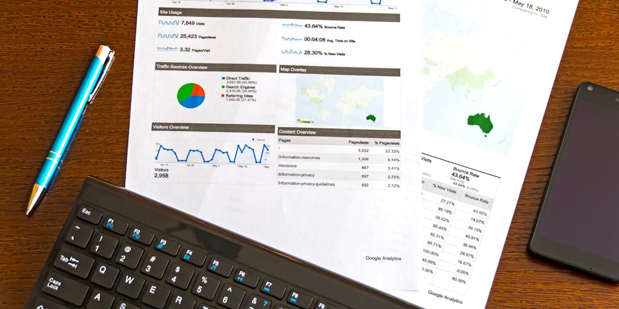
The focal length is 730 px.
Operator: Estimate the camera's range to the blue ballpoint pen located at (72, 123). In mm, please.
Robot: Around 513 millimeters.
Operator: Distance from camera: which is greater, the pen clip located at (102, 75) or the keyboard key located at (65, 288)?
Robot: My answer is the pen clip.
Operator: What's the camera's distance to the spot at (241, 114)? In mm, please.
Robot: Estimated at 524 millimeters.
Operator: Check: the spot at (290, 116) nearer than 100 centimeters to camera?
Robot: Yes
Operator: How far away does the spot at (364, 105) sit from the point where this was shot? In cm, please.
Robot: That's 52.9 centimeters.
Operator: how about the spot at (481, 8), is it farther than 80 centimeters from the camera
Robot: No
